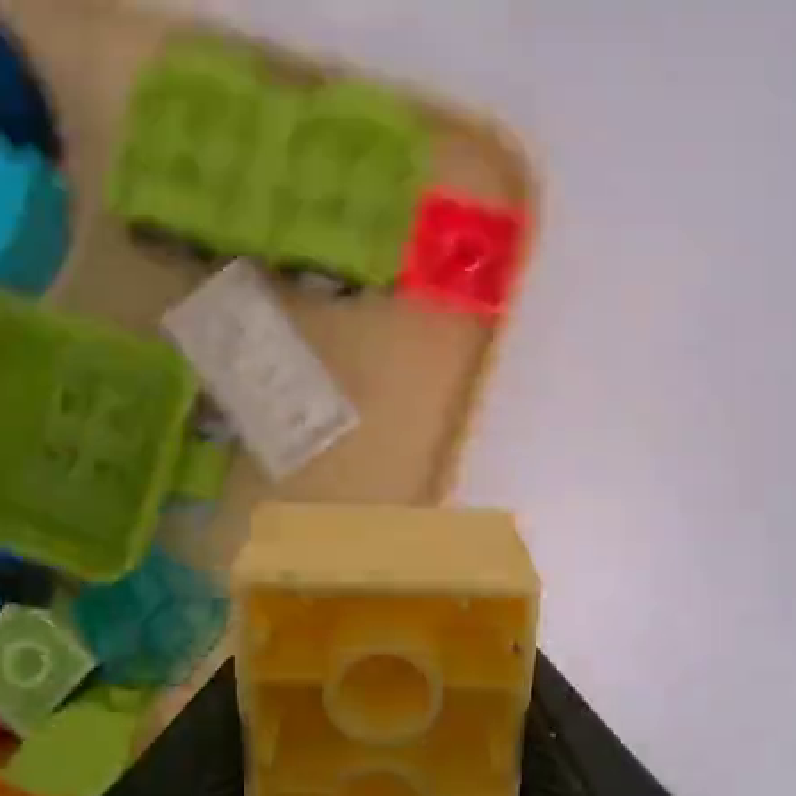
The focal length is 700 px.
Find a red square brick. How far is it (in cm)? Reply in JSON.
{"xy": [465, 253], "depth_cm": 21.0}
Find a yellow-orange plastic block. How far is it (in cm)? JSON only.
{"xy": [383, 670], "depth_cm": 7.5}
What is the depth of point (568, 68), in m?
0.23
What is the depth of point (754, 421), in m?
0.23
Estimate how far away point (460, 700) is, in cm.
7.5
